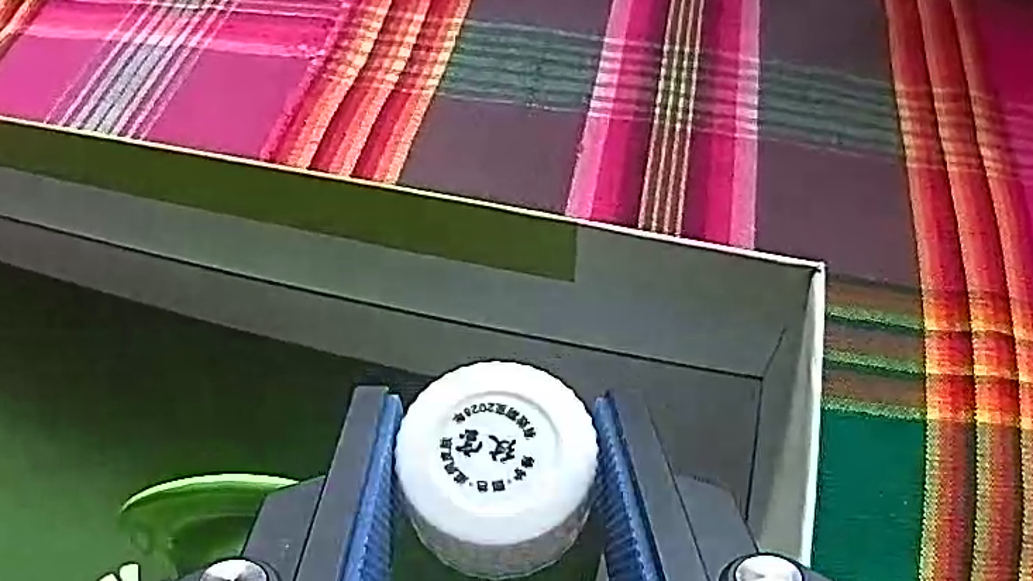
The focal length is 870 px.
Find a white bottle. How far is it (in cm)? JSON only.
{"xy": [498, 480], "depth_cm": 10.8}
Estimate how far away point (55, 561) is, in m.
0.13
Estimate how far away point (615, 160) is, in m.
0.19
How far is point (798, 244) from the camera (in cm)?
17.1
